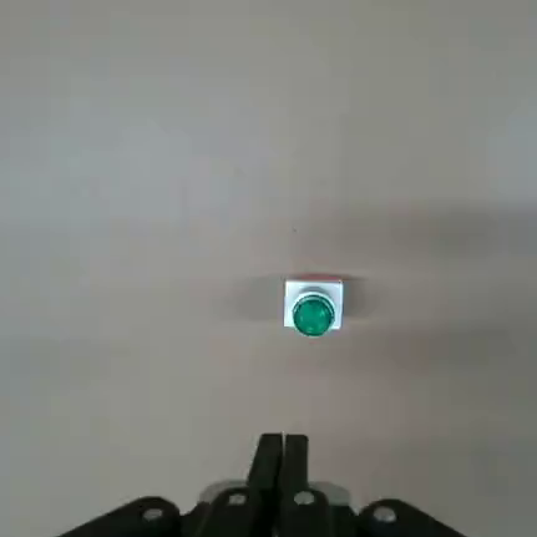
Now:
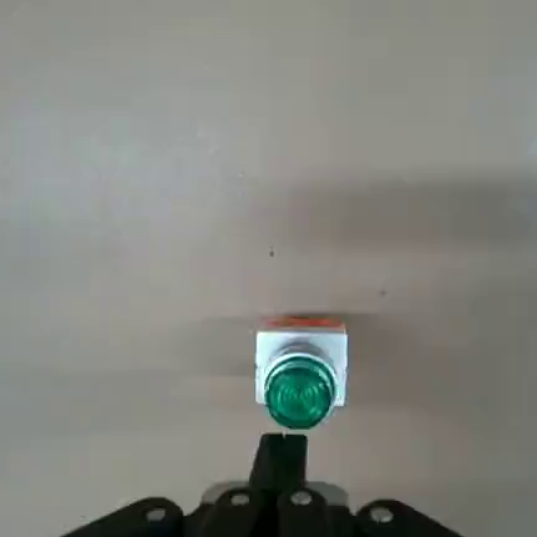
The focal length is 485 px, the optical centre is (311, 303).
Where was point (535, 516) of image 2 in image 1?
[478, 426]
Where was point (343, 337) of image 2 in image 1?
[340, 285]
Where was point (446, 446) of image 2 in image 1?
[414, 372]
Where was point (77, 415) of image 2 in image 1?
[152, 344]
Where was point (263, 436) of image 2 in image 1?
on the gripper
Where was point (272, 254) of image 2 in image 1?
[294, 231]
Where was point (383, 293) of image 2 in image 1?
[370, 260]
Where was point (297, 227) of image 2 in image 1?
[312, 213]
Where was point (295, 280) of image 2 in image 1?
[310, 250]
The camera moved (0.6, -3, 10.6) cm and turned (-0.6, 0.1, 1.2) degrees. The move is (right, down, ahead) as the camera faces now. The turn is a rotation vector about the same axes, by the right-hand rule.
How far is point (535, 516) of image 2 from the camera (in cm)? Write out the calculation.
Same point in image 1: (478, 426)
Lens distortion: small
Corrected for the turn = (478, 426) rotated by (0.6, -0.1, -1.2) degrees = (479, 417)
Shift in y = 417 - 516 = -99 px
Pixels from centre = 417 - 303 = 114 px
Depth = (focal length × move down - pixels from centre × move ahead) / shift = (485 × (-3) - 114 × 10.6) / (-99) = (-1455 - 1208.4) / (-99) = -2663.4 / (-99) = 26.9 cm
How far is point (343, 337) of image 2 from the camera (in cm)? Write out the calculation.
Same point in image 1: (340, 285)
Lens distortion: small
Corrected for the turn = (340, 285) rotated by (0.6, -0.1, -1.2) degrees = (339, 279)
Shift in y = 279 - 337 = -58 px
Pixels from centre = 279 - 303 = -24 px
Depth = (focal length × move down - pixels from centre × move ahead) / shift = (485 × (-3) - (-24) × 10.6) / (-58) = (-1455 - (-254.4)) / (-58) = -1200.6 / (-58) = 20.7 cm
